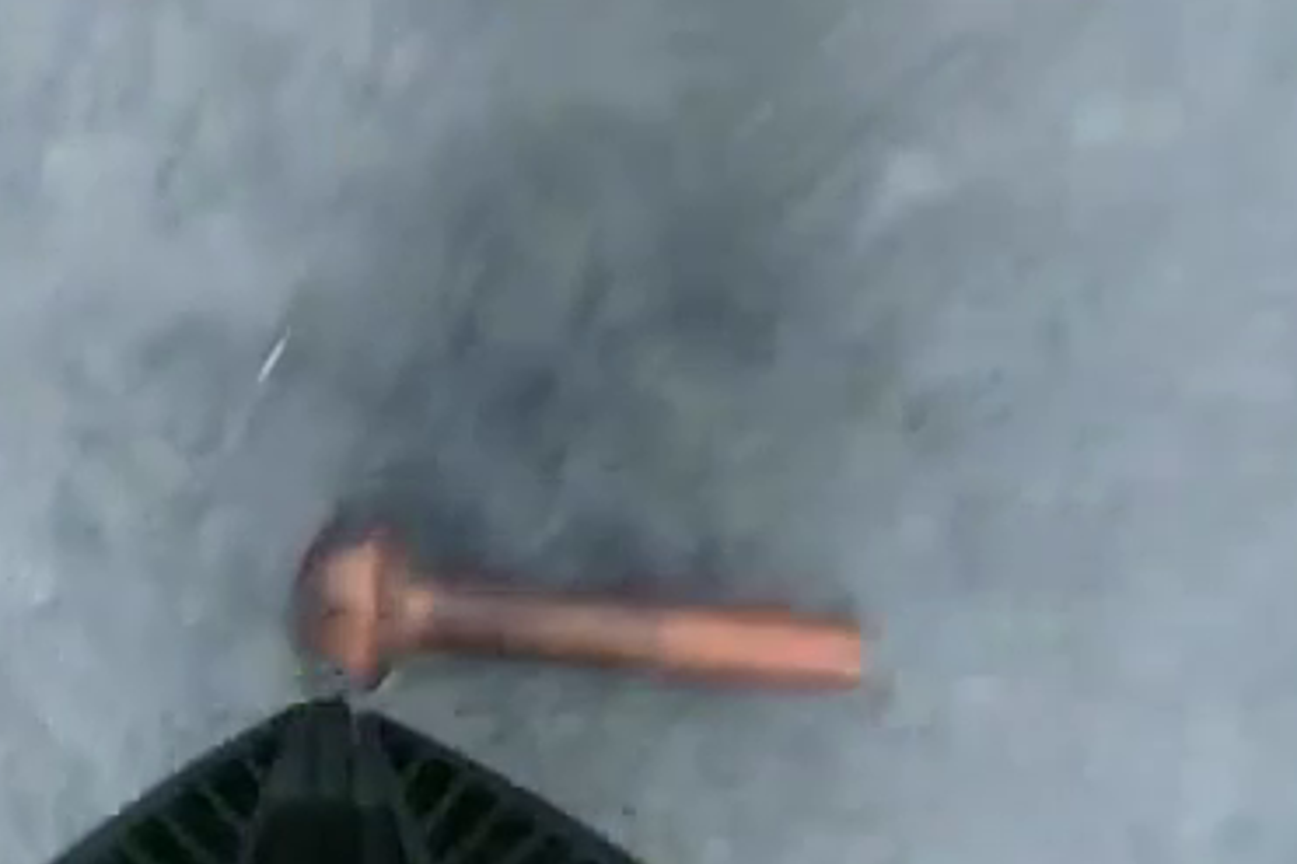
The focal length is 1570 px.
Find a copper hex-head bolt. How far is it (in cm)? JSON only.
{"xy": [365, 610], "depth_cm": 18.2}
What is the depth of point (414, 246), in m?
0.20
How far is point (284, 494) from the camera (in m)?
0.20
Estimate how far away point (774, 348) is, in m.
0.21
